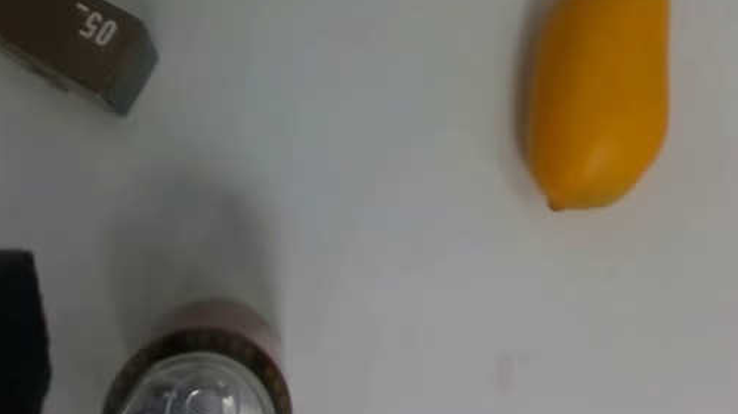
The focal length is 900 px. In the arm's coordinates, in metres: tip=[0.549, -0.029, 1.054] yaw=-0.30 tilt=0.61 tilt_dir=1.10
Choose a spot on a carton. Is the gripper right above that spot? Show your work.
Carton: at (37, 17)
Where the gripper would land: (306, 282)
Gap right in the image ≈ -0.109 m
Gap up in the image ≈ 0.102 m
Image right, in the arm's axes = (cos(yaw), sin(yaw)) = (cos(-0.30), sin(-0.30)) = (0.955, -0.296)
Image up, in the arm's axes = (-sin(yaw), cos(yaw)) = (0.296, 0.955)
Move = gap right × image right + gap up × image up = -0.109 × (0.955, -0.296) + 0.102 × (0.296, 0.955) = (-0.074, 0.130) m
New position = tip + move = (0.549, -0.029) + (-0.074, 0.130) = (0.475, 0.101) m
Distance to move = √((-0.074)² + 0.130²) = 0.150 m
Lined up (within 0.02 m)? 0.150 ≥ 0.02, so no
